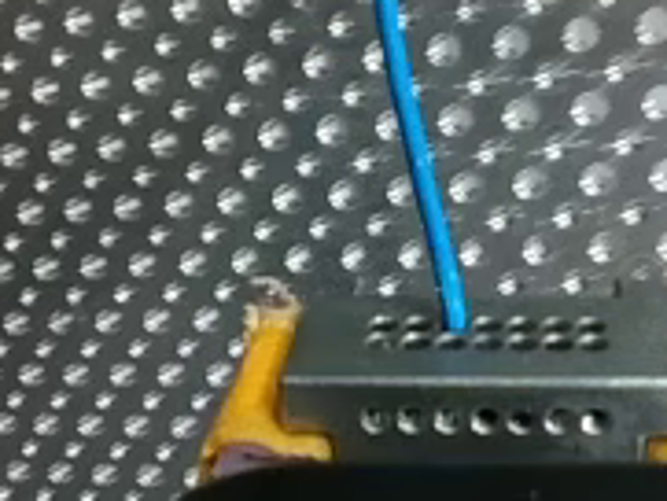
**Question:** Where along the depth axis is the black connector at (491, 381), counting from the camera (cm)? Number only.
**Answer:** 10.7

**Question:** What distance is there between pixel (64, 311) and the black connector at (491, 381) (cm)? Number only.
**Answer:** 35.0

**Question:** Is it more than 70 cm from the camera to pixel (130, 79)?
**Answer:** No.

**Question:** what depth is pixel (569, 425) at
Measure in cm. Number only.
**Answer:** 10.7

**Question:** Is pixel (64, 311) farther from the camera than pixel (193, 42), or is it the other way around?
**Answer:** pixel (64, 311)

